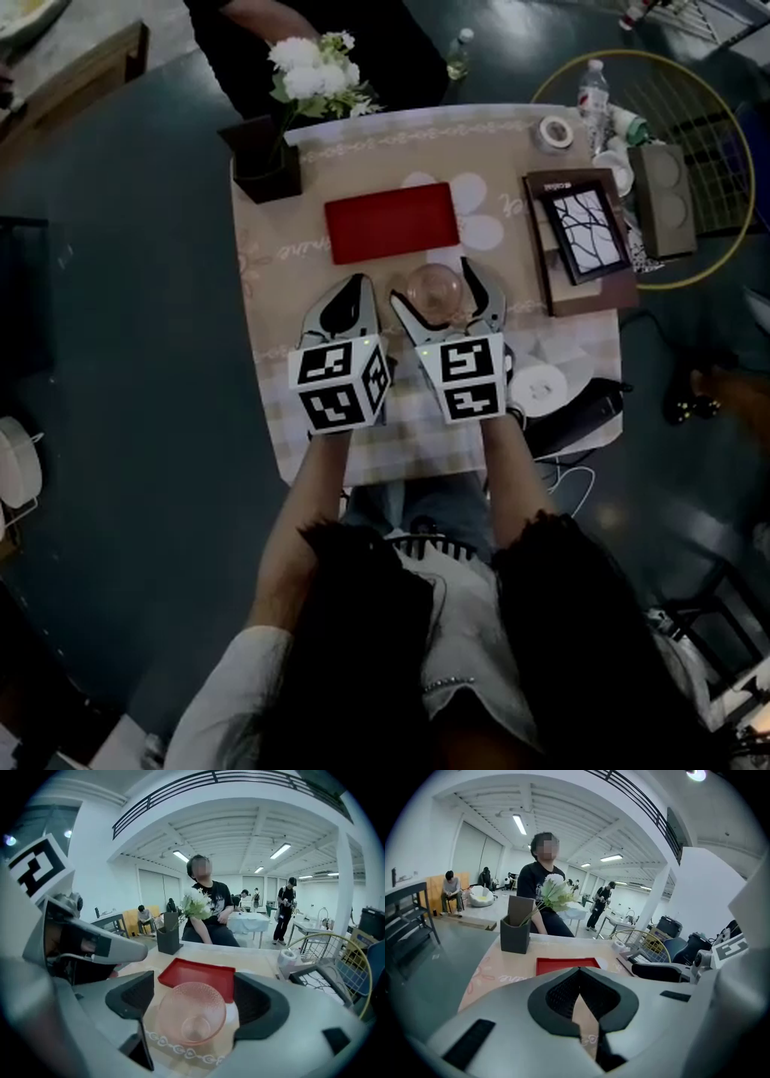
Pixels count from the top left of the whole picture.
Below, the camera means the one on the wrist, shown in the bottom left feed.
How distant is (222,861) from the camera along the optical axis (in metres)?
3.57

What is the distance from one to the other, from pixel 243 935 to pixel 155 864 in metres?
4.27

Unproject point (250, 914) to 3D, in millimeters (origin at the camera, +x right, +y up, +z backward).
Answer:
(1312, 284, -1855)

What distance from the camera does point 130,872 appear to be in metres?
2.45

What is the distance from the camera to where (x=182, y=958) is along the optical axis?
1.052ft

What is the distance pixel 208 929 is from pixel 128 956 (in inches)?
26.94

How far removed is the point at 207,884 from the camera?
73.3 centimetres

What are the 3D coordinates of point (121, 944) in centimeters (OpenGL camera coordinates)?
(-7.5, -1.9, -8.0)

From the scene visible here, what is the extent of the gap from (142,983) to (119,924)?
2.00 meters

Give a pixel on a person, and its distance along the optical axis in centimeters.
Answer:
(221,898), 76.4 centimeters

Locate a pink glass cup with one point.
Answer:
(190, 1013)

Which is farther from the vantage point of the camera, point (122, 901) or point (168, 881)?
point (168, 881)

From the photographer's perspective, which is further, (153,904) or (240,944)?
(153,904)

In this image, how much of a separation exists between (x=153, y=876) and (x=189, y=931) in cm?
386.3

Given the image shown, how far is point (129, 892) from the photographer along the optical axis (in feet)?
8.42

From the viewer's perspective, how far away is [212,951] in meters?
0.35

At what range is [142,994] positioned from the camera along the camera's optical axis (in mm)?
59

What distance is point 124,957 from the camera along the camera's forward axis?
8.3 cm

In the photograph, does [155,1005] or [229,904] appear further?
[229,904]
